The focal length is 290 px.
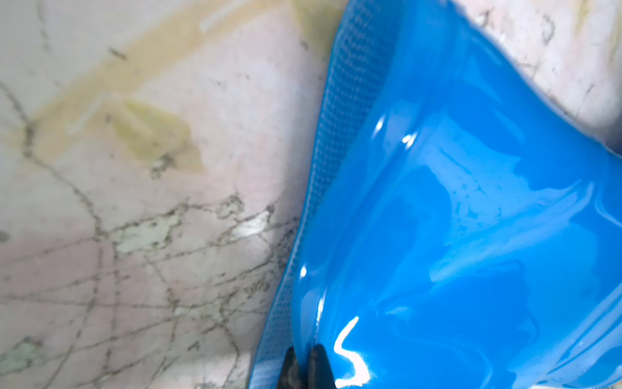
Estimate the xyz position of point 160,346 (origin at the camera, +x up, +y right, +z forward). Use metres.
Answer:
(-0.040, -0.042, 0.081)

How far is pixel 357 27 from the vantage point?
7.2 cm

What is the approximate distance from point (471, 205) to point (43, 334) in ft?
0.41

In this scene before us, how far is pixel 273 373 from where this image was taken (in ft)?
0.33

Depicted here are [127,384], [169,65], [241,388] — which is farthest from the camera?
[241,388]

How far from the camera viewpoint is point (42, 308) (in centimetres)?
6.3

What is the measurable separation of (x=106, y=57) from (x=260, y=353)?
0.09 m

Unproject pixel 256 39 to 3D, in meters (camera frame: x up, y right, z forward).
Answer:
(0.033, -0.012, 0.066)

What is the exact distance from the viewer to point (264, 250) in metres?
0.09

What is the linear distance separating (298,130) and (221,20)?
29mm

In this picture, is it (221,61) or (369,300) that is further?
(369,300)

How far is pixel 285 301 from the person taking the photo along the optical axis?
9.4cm

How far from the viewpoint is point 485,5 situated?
9.5 centimetres

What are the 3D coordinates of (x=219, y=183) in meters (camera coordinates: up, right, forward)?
(0.003, -0.023, 0.073)

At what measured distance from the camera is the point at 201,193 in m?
0.07

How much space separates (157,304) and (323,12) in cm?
8.1

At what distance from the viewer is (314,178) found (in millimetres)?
82

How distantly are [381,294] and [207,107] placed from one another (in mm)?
80

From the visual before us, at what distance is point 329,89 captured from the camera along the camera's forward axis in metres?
0.08

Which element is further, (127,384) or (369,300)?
(369,300)

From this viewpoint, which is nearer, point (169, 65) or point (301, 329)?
point (169, 65)

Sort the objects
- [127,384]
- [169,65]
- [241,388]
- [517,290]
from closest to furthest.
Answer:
[169,65], [127,384], [241,388], [517,290]

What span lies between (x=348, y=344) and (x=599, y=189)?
0.13m
